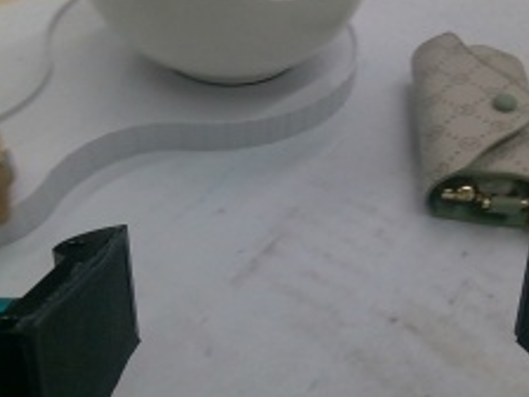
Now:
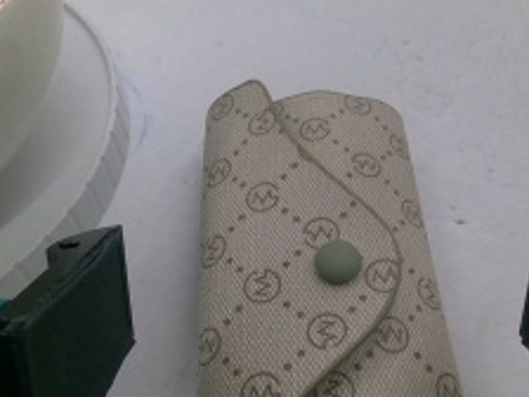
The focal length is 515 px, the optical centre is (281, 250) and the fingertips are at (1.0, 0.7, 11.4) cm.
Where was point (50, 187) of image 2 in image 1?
[314, 82]
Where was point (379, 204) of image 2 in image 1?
[519, 93]
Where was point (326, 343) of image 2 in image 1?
[501, 130]
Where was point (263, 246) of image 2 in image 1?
[462, 96]
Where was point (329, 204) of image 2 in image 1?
[497, 82]
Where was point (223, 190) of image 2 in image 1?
[435, 76]
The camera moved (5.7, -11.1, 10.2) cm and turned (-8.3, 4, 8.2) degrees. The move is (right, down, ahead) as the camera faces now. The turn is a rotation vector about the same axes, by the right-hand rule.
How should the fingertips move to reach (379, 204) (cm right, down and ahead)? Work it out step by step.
In image 1: (519, 93)
Lens distortion: small
Corrected for the turn = (519, 93) rotated by (8.3, -4, -8.2) degrees = (459, -19)
Parallax in y = -19 - 204 = -223 px
Pixels from centre = -19 - 250 = -269 px
Depth = (focal length · move down - pixels from centre · move ahead) / parallax = (515 · (-11.1) - (-269) · 10.2) / (-223) = (-5716.5 - (-2743.8)) / (-223) = -2972.7 / (-223) = 13.3 cm
Right of the camera = (x - centre x) · depth / focal length = (379 - 281) · 13.3 / 515 = 2.5 cm
Down from the camera = (y - centre y) · depth / focal length = (204 - 250) · 13.3 / 515 = -1.2 cm
Offset = (right, down, depth) - fingertips = (2.5, -1.2, 13.3) - (1.0, 0.7, 11.4) = (1.5, -1.9, 1.9) cm
If I closed now, would that point be between the fingertips? no
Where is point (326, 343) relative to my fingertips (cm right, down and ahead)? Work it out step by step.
In image 1: (501, 130)
Lens distortion: small
Corrected for the turn = (501, 130) rotated by (8.3, -4, -8.2) degrees = (444, 24)
Parallax in y = 24 - 343 = -319 px
Pixels from centre = 24 - 250 = -226 px
Depth = (focal length · move down - pixels from centre · move ahead) / parallax = (515 · (-11.1) - (-226) · 10.2) / (-319) = (-5716.5 - (-2305.2)) / (-319) = -3411.3 / (-319) = 10.7 cm
Right of the camera = (x - centre x) · depth / focal length = (326 - 281) · 10.7 / 515 = 0.9 cm
Down from the camera = (y - centre y) · depth / focal length = (343 - 250) · 10.7 / 515 = 1.9 cm
Offset = (right, down, depth) - fingertips = (0.9, 1.9, 10.7) - (1.0, 0.7, 11.4) = (-0.1, 1.2, -0.7) cm
If I closed now, would that point be between the fingertips? yes
